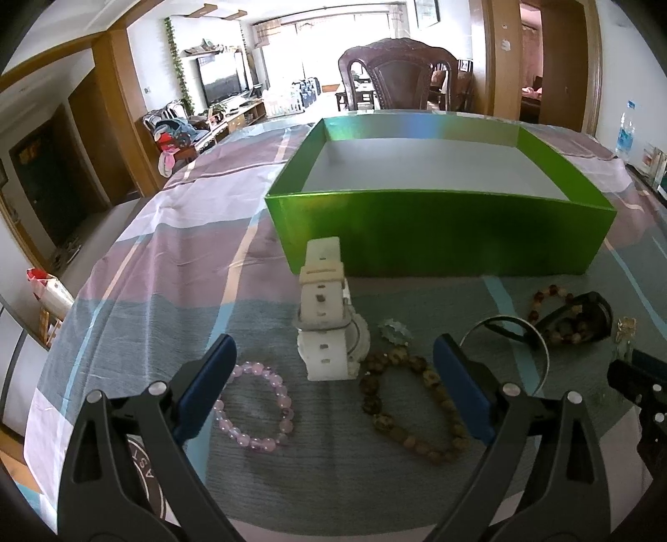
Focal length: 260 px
Depth reading at the spot at pixel (x=200, y=279), in centimeters? Leave out the unit.
21.5
What's the camera depth reading for the spot at pixel (x=196, y=252), in centimeters? Leave out the unit.
24.6
which is nearer, the spot at pixel (x=382, y=361) or the spot at pixel (x=242, y=274)
spot at pixel (x=382, y=361)
What's the z-distance of the spot at pixel (x=196, y=190) from the camera, in centimeters? Leave out the unit.
36.8
How far is the spot at pixel (x=242, y=274) from the spot at pixel (x=382, y=361), in centimeters? Leave out the unit.
13.6
How far back from the lens is the spot at pixel (x=222, y=109), in centimeters? Leave out the unit.
310.5
So how far away from us is the spot at pixel (x=129, y=216) in this picture, in centimeters? Leave out the unit.
228.7
